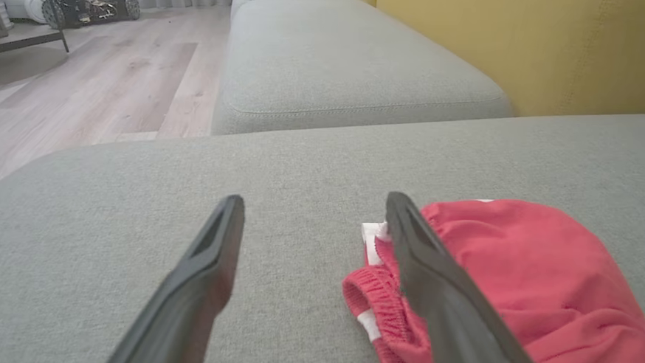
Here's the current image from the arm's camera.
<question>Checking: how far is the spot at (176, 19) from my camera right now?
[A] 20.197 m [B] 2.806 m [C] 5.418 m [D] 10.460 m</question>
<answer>B</answer>
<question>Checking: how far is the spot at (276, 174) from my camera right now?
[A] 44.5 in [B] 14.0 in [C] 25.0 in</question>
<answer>B</answer>
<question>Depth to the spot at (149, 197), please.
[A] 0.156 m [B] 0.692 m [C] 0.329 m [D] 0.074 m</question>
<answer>C</answer>
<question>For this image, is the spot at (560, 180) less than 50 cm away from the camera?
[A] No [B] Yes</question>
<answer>B</answer>
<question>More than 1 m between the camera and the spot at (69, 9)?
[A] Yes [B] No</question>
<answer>A</answer>
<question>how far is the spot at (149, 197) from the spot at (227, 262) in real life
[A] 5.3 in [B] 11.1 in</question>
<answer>B</answer>
